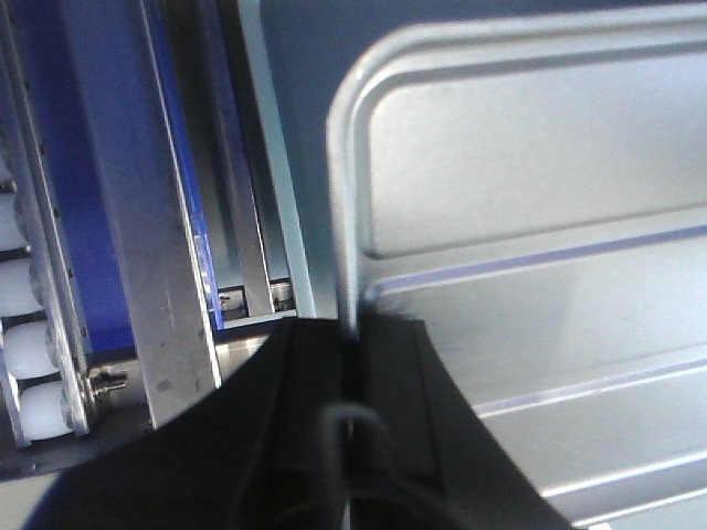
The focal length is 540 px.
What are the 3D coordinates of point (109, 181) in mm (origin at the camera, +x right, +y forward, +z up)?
(-102, 242, 26)

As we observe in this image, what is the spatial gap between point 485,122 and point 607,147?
0.110 feet

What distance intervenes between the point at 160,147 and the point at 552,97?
17.7cm

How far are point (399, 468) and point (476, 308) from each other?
0.244ft

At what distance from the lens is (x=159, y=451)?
2.60 inches

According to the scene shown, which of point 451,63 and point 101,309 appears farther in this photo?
point 101,309

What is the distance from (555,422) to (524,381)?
19 mm

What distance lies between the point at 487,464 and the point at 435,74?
77 millimetres

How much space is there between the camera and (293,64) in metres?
0.27

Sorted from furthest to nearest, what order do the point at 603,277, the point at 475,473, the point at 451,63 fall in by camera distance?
the point at 603,277
the point at 451,63
the point at 475,473

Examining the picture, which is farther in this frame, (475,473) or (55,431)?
(55,431)

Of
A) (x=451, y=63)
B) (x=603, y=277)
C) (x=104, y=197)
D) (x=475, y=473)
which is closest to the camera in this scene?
(x=475, y=473)

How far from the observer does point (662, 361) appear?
0.16 meters

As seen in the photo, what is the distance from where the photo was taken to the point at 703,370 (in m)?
0.16

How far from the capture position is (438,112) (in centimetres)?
11.9

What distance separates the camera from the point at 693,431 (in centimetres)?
16.8

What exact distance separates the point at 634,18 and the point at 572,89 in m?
0.02

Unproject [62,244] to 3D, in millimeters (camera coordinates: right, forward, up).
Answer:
(-139, 273, -2)

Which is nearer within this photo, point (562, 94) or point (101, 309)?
point (562, 94)

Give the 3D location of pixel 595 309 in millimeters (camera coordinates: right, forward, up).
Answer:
(70, 150, -19)

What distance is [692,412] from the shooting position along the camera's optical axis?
0.17m

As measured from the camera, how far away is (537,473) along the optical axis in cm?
16.1

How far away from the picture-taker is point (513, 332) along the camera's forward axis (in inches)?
5.70
